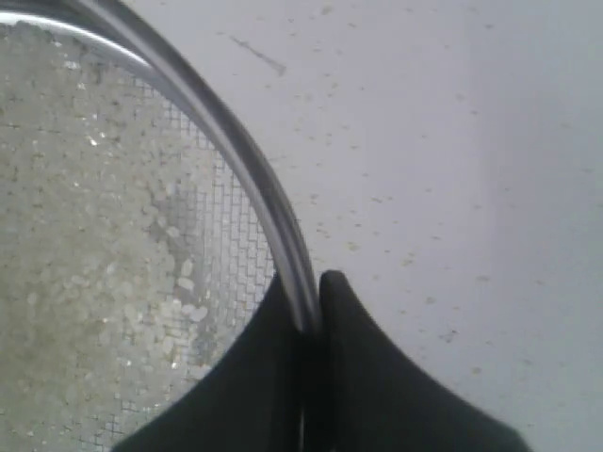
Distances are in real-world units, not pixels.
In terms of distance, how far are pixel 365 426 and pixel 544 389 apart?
0.694 ft

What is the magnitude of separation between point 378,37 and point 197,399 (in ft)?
0.683

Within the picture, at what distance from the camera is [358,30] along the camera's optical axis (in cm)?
23.8

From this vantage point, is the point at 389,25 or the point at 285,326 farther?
the point at 389,25

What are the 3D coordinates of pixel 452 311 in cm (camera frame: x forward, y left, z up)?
(23.6, -7.7, -5.2)

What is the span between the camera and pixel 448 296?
23.5 cm

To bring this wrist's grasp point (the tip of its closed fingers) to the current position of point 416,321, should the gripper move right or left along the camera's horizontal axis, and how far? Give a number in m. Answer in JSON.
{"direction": "right", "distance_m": 0.060}

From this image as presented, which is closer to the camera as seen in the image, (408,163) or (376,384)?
(376,384)

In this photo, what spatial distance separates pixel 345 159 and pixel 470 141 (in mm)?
62

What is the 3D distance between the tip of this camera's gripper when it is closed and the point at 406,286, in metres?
0.130

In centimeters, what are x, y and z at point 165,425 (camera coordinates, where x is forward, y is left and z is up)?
(6.5, 1.9, -3.0)

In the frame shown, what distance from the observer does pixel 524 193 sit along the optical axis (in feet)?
0.750

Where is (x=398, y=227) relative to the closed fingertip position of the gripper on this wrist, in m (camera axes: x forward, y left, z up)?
(0.117, -0.050, 0.022)

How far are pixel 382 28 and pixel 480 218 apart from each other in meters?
0.107

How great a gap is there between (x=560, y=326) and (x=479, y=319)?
0.037 meters

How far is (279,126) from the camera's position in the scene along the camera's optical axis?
0.247 metres

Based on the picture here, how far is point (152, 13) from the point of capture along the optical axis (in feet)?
0.850

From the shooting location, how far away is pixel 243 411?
6.8cm

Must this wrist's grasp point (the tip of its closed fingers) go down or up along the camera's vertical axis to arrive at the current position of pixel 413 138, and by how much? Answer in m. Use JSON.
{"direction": "up", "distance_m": 0.067}

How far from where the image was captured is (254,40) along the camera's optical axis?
9.77 inches

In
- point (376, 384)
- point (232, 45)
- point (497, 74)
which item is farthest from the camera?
point (232, 45)

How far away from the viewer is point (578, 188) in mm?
226

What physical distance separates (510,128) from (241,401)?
201 mm

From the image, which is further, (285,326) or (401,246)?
(401,246)

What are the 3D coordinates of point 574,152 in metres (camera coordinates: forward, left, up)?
(0.226, -0.132, 0.027)

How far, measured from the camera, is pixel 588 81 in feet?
0.734

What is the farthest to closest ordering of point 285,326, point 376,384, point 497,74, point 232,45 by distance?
point 232,45, point 497,74, point 285,326, point 376,384
